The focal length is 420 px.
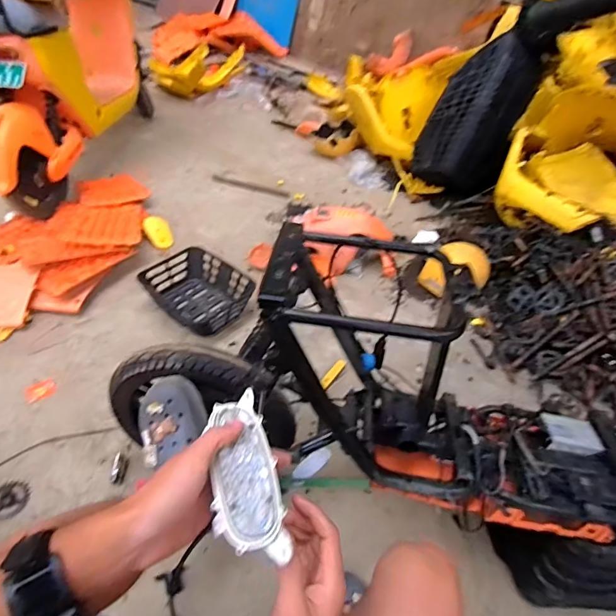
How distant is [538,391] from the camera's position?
129.3 centimetres

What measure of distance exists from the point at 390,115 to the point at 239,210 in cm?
94.1

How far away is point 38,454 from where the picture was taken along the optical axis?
0.982 metres

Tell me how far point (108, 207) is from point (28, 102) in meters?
0.431

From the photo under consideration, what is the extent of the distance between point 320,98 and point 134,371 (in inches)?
96.04

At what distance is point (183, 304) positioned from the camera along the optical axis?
4.578ft

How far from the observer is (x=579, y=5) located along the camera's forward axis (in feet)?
1.712

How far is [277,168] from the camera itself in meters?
2.206

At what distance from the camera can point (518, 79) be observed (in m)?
1.755

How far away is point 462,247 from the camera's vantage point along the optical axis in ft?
4.990

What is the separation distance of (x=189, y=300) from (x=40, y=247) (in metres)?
0.546

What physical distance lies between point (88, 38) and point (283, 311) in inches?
87.85

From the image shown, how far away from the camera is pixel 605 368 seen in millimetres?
1350

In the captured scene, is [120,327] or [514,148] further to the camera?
[514,148]

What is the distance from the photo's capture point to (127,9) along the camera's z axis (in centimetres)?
197.4

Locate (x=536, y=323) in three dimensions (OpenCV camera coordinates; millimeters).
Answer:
(730, 52, 1410)

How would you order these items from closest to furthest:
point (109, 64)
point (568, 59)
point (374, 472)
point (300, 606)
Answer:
point (300, 606)
point (374, 472)
point (568, 59)
point (109, 64)

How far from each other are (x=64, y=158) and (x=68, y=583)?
172.6cm

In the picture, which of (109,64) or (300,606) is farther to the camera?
(109,64)

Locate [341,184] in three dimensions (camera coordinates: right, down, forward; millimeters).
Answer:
(163, -622, 2145)

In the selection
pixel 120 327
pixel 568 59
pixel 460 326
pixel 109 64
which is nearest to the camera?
pixel 460 326

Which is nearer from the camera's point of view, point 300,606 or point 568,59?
point 300,606

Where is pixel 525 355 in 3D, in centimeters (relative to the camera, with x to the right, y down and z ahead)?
(66.1, 14.6, 133.7)
